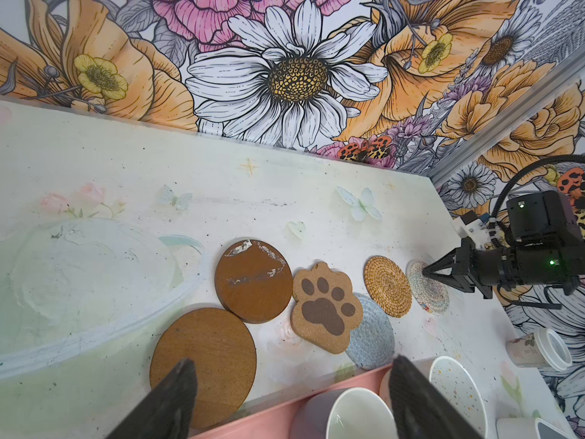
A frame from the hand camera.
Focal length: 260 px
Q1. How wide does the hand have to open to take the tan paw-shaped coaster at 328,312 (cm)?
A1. 11.3 cm

